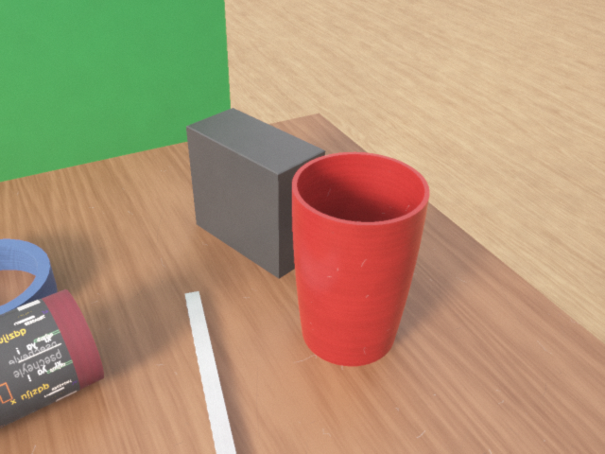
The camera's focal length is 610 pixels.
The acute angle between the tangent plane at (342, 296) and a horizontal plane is 86°.
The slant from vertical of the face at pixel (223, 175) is 0°.
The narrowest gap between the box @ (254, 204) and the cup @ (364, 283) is 1.3 in.
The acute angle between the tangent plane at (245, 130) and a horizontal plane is 0°.
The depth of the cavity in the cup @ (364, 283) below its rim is 4.6 in.
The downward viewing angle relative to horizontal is 36°.
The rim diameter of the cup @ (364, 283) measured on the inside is 3.0 in.
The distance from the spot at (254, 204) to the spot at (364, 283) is 5.2 in.
